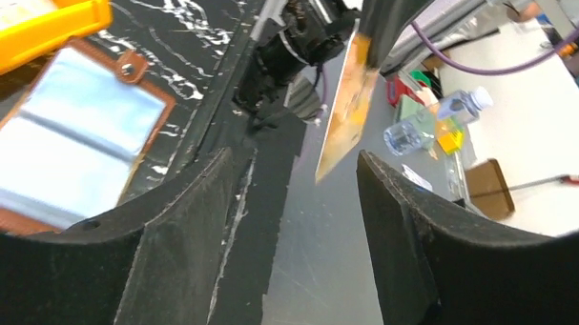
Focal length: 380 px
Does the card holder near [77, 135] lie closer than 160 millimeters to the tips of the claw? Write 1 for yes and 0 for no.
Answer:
0
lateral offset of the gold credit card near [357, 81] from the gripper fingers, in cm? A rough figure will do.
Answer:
Roughly 3 centimeters to the right for the gold credit card near [357, 81].
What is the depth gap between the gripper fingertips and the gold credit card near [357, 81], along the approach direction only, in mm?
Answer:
35 millimeters forward.
